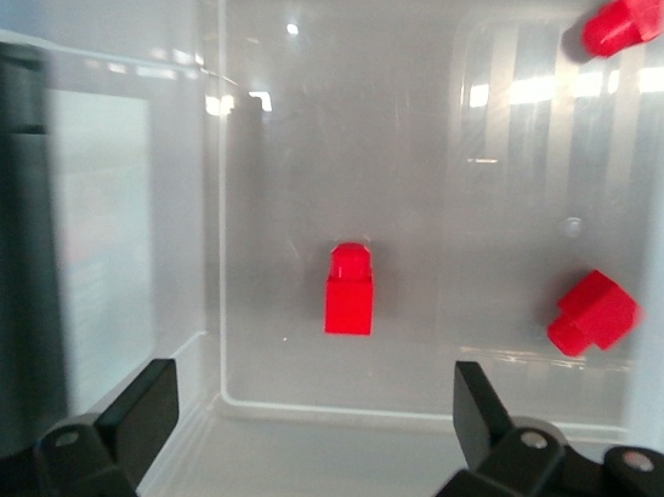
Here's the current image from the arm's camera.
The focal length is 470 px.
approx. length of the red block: 6.2cm
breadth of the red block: 3.0cm
